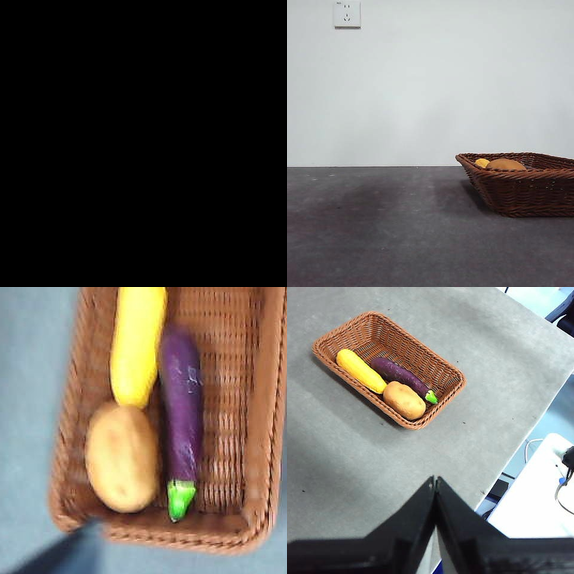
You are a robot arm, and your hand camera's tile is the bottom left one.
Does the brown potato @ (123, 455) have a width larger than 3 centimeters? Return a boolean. True
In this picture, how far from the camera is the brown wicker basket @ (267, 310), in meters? About 0.443 meters.
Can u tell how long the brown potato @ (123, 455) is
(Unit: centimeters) About 9.2 centimeters.
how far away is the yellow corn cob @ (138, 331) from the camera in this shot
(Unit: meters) About 0.441 meters.
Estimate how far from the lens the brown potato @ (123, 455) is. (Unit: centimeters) About 40.4 centimeters.
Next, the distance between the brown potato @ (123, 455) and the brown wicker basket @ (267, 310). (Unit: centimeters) About 18.6 centimeters.
